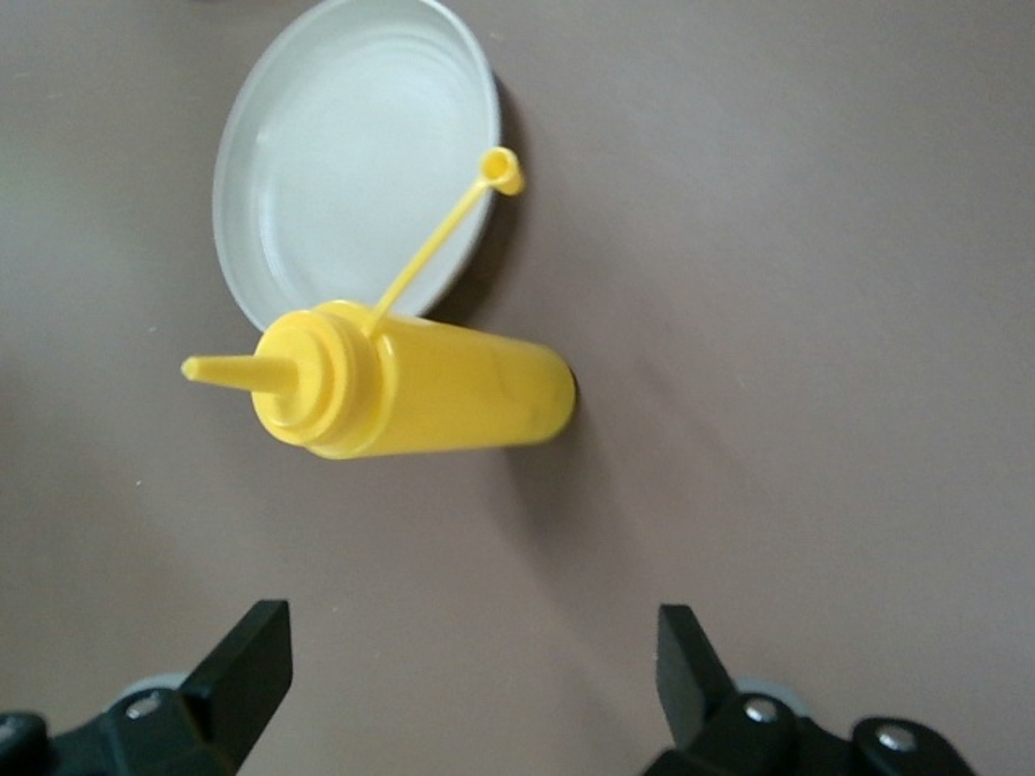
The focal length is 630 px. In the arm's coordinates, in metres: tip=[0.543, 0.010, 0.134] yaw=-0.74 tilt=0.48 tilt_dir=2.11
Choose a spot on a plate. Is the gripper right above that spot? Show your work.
Plate: pixel (364, 120)
Where the gripper would land: (627, 523)
Gap right in the picture: about -0.147 m
Gap up in the picture: about 0.215 m
Picture right, in the arm's axes = (cos(yaw), sin(yaw)) = (cos(-0.74), sin(-0.74)) = (0.738, -0.674)
Picture up, in the arm's axes = (-sin(yaw), cos(yaw)) = (0.674, 0.738)
Move = gap right * picture right + gap up * picture up = -0.147 * (0.738, -0.674) + 0.215 * (0.674, 0.738) = (0.036, 0.258) m
Goal = tip + move = (0.543, 0.010) + (0.036, 0.258) = (0.579, 0.268) m
Distance to move = sqrt(0.036^2 + 0.258^2) = 0.260 m
Lined up (within 0.02 m)? 0.260 >= 0.02, so no
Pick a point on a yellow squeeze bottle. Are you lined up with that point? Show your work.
Yellow squeeze bottle: pixel (346, 379)
Where the gripper would land: (627, 523)
Gap right in the picture: about -0.032 m
Gap up in the picture: about 0.063 m
Picture right, in the arm's axes = (cos(yaw), sin(yaw)) = (cos(-0.74), sin(-0.74)) = (0.738, -0.674)
Picture up, in the arm's axes = (-sin(yaw), cos(yaw)) = (0.674, 0.738)
Move = gap right * picture right + gap up * picture up = -0.032 * (0.738, -0.674) + 0.063 * (0.674, 0.738) = (0.019, 0.068) m
Goal = tip + move = (0.543, 0.010) + (0.019, 0.068) = (0.562, 0.078) m
Distance to move = sqrt(0.019^2 + 0.068^2) = 0.071 m
Lined up (within 0.02 m)? 0.071 >= 0.02, so no
